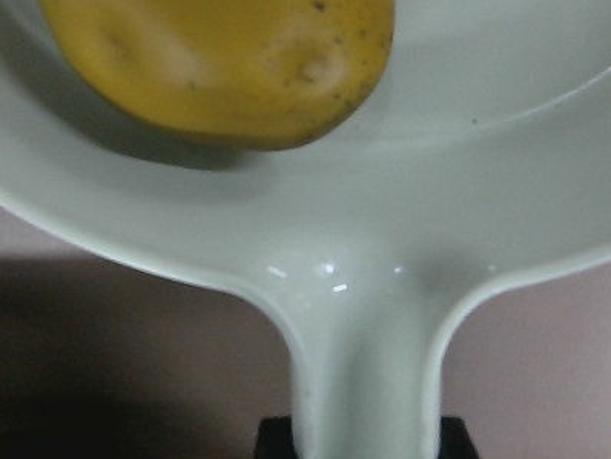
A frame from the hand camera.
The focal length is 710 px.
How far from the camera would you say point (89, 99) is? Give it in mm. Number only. 168
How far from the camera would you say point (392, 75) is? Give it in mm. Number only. 189
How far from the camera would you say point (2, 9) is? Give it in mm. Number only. 169
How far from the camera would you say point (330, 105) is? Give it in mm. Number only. 141
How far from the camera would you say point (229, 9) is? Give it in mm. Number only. 128
